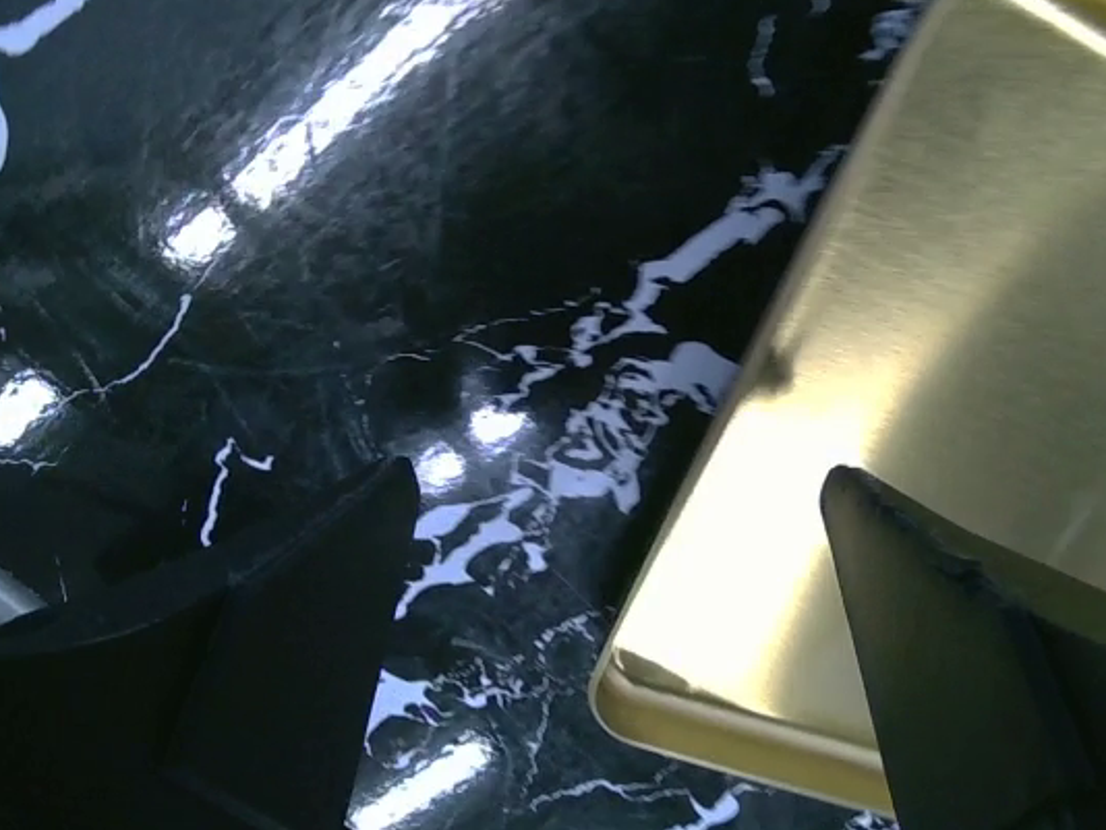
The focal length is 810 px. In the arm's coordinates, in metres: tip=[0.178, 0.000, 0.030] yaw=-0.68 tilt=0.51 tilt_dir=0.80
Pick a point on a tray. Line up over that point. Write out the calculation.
Tray: pixel (1030, 315)
Where the gripper would land: (615, 436)
Gap right in the image ≈ 0.085 m
Gap up in the image ≈ 0.028 m
Image right, in the arm's axes = (cos(yaw), sin(yaw)) = (cos(-0.68), sin(-0.68)) = (0.778, -0.629)
Image up, in the arm's axes = (-sin(yaw), cos(yaw)) = (0.629, 0.778)
Move = gap right · image right + gap up · image up = 0.085 · (0.778, -0.629) + 0.028 · (0.629, 0.778) = (0.084, -0.032) m
Goal = tip + move = (0.178, 0.000) + (0.084, -0.032) = (0.262, -0.032) m
Length of the move = √(0.084² + (-0.032)²) = 0.090 m
Lined up before moving (within 0.02 m)? 0.090 ≥ 0.02, so no
